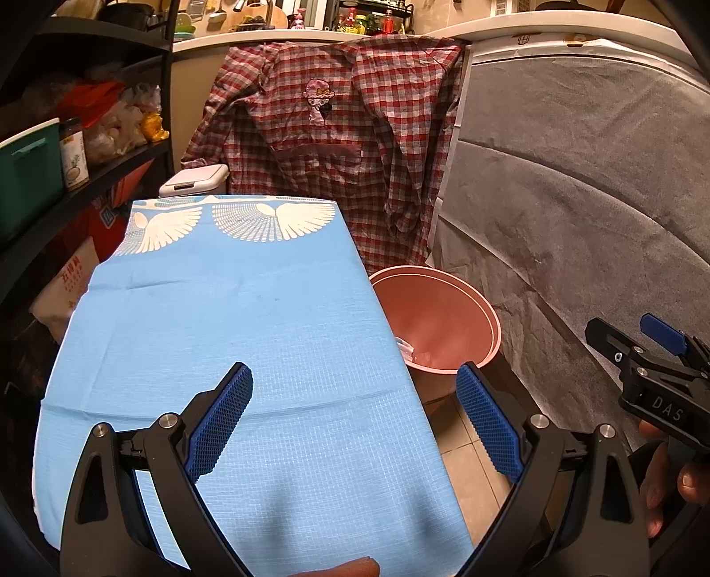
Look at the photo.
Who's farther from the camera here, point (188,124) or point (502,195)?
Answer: point (188,124)
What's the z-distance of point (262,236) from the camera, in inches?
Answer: 18.9
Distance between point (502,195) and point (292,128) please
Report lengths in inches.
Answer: 25.7
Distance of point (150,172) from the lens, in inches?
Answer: 26.9
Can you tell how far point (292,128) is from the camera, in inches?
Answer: 29.0
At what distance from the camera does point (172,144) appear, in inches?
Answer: 27.4
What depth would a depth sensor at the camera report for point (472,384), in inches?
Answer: 3.7
